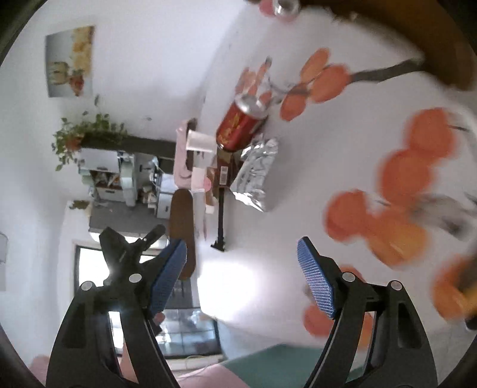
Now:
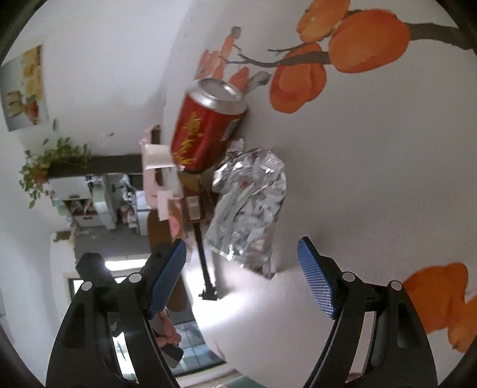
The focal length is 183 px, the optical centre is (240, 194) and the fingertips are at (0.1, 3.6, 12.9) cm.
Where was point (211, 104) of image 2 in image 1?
[246, 110]
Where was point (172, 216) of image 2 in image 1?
[207, 178]
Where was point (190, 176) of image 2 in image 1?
[226, 153]
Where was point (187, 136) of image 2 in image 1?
[230, 126]
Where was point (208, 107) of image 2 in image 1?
[244, 112]
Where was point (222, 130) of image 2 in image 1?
[251, 127]
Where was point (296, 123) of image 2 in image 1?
[290, 127]
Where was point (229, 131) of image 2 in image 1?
[255, 128]
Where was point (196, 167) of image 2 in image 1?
[231, 147]
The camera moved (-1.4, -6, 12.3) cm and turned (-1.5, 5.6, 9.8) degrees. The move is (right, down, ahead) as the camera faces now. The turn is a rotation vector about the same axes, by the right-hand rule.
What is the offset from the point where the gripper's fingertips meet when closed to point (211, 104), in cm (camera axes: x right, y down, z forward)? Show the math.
Match in image 1: (246, 110)
Lens distortion: small
Without the rotation = (246, 110) rotated by (1.5, -5.6, -9.8) degrees = (213, 105)
Shift in x = 213 − 211 = 2 px, too small to triangulate
Depth ≈ 16.1 cm
Right of the camera ≈ -2.8 cm
Down from the camera ≈ -8.7 cm
Offset = (right, down, depth) − fingertips = (-2.8, -8.7, 16.1) − (0.1, 3.6, 12.9) = (-2.9, -12.3, 3.2) cm
If I closed now, would that point be between the fingertips? no
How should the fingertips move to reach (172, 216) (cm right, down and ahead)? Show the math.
Match in image 1: (207, 178)
Lens distortion: small
Without the rotation = (207, 178) rotated by (1.5, -5.6, -9.8) degrees = (185, 180)
Shift in y = 180 − 216 = -36 px
Pixels from centre = 180 − 194 = -14 px
Depth = (focal length × move down − pixels from centre × move ahead) / shift = (183 × (-6) − (-14) × 12.3) / (-36) = (-1098 − (-172.2)) / (-36) = -925.8 / (-36) = 25.7 cm
Right of the camera ≈ -10.1 cm
Down from the camera ≈ 3.2 cm
Offset = (right, down, depth) − fingertips = (-10.1, 3.2, 25.7) − (0.1, 3.6, 12.9) = (-10.2, -0.4, 12.8) cm
If I closed now, would that point be between the fingertips? no
